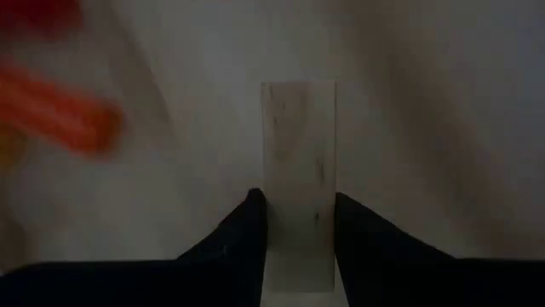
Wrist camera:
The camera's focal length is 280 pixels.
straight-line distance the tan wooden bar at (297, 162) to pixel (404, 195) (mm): 86
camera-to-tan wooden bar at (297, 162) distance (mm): 94
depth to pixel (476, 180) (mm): 145
